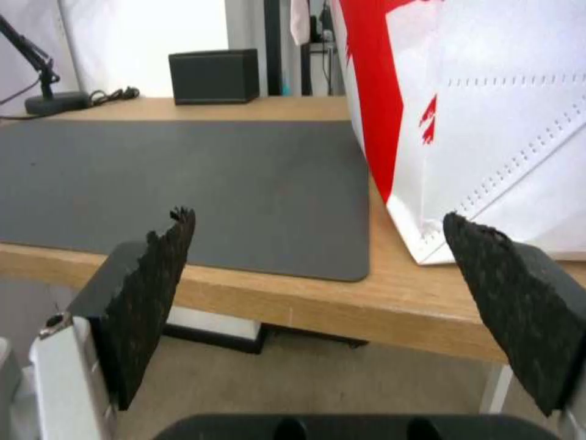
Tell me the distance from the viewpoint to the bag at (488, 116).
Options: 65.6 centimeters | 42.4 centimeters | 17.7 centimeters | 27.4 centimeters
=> 17.7 centimeters
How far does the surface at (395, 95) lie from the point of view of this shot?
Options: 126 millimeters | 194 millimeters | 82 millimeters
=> 194 millimeters
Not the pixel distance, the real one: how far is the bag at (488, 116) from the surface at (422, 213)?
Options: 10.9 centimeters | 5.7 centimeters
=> 5.7 centimeters
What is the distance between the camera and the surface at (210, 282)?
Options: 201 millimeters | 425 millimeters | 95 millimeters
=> 201 millimeters
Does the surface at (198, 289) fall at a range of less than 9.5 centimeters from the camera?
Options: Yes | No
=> No
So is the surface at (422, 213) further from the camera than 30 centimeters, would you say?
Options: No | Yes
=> No
